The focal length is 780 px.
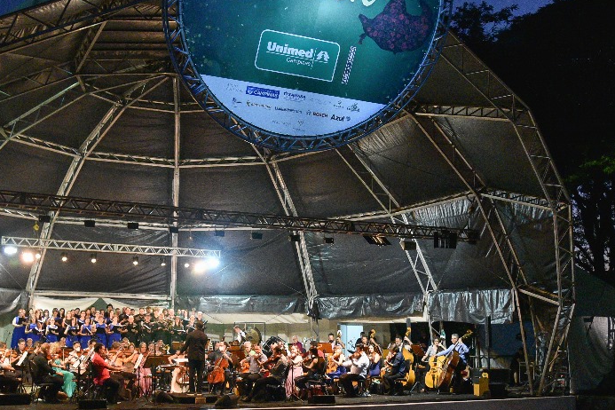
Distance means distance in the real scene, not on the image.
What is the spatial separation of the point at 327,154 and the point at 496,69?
10279 millimetres

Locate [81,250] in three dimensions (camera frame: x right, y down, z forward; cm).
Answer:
(-692, 139, 2374)

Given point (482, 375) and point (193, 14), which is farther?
point (482, 375)

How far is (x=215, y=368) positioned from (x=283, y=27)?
374 inches

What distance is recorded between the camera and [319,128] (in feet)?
46.9

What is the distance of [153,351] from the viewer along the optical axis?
20.3 m

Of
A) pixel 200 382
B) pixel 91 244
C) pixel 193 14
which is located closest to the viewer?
pixel 193 14

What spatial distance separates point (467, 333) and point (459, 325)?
3.85 meters

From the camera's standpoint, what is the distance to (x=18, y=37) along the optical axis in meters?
14.2

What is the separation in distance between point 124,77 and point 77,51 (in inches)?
99.8

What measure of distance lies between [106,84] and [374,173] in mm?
7873

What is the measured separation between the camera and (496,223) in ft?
68.9

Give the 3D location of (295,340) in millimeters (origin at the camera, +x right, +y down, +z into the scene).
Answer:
(-361, 3992, 23600)

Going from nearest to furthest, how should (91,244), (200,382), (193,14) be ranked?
(193,14) → (200,382) → (91,244)

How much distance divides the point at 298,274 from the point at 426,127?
26.6 feet

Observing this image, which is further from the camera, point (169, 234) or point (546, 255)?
point (169, 234)

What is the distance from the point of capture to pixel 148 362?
730 inches

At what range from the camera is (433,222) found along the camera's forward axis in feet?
74.4

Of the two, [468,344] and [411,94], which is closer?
[411,94]

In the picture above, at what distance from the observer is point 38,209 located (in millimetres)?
20746

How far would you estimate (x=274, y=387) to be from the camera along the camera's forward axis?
56.3 feet

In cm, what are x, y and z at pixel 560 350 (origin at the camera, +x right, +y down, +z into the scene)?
(597, 342, 1917)

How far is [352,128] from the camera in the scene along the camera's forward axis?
1472 cm
